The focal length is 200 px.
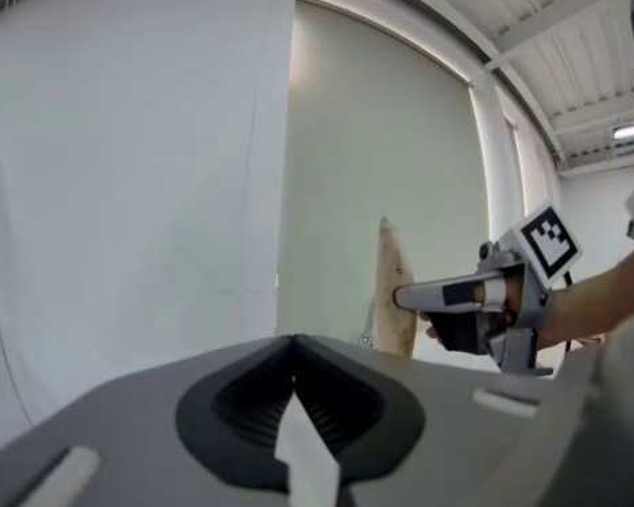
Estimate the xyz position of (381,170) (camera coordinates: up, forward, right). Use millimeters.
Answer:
(350, 827, 281)

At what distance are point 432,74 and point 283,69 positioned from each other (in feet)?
4.12

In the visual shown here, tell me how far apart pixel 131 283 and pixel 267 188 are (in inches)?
16.70

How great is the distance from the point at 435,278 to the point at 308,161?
32.19 inches

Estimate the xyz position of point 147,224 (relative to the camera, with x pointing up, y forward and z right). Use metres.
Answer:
(0.065, 0.383, -0.403)

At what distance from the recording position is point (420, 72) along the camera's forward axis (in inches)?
39.13

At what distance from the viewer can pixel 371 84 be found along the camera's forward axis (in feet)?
2.70

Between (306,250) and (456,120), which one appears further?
(456,120)

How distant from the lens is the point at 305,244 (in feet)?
2.30

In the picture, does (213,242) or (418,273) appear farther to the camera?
(418,273)

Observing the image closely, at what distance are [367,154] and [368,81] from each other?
1.429ft

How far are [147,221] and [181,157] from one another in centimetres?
18.4

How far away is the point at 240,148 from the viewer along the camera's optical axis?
0.46 meters

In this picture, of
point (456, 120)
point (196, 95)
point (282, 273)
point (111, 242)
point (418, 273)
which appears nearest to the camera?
point (111, 242)

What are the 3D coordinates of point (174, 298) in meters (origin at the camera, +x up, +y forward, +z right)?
(-0.116, 0.415, -0.339)

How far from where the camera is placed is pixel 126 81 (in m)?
0.31

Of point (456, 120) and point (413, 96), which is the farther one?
point (456, 120)

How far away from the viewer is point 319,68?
714 millimetres

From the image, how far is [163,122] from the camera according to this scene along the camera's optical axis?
1.239ft

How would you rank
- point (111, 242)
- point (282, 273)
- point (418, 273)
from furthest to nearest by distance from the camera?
point (418, 273)
point (282, 273)
point (111, 242)

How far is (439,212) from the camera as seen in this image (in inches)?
38.57

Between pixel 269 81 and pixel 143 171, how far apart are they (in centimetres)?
44.8

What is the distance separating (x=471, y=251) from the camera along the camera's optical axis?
1117 mm
